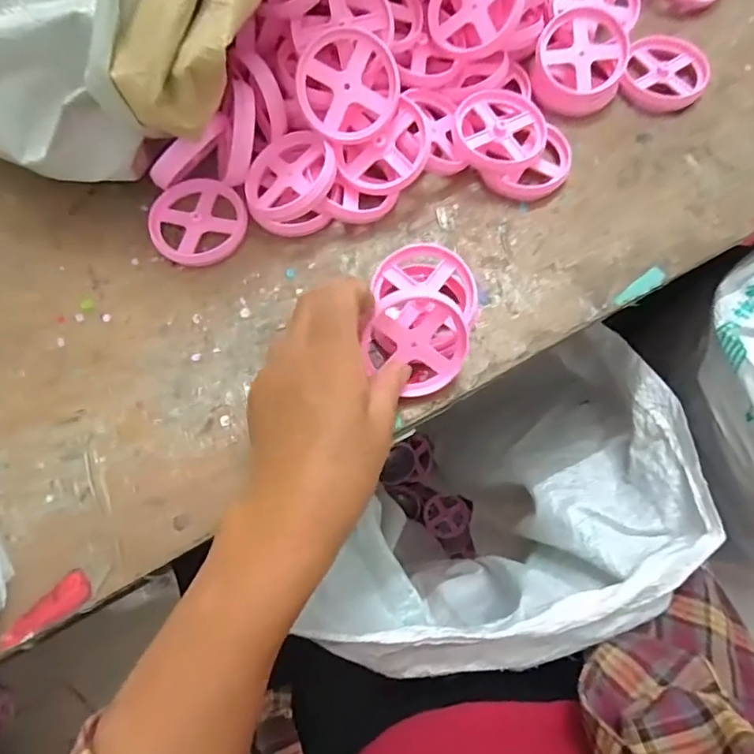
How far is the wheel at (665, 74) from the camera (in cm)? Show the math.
Edges: (621, 79), (709, 79)
Physical size ≈ 6.6 cm
Size in the image = 709 − 621 = 88 px
Focal length ≈ 520 px
Distance = focal length × physical size / size in the image = 520 × 6.6 / 88 = 39.0 cm
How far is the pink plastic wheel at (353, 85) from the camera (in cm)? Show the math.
Edges: (346, 26), (346, 143)
Physical size ≈ 7.4 cm
Size in the image = 143 − 26 = 117 px
Distance = focal length × physical size / size in the image = 520 × 7.4 / 117 = 32.9 cm
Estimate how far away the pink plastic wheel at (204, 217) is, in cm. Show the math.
Edges: (147, 222), (248, 222)
Physical size ≈ 6.9 cm
Size in the image = 248 − 147 = 101 px
Distance = focal length × physical size / size in the image = 520 × 6.9 / 101 = 35.5 cm
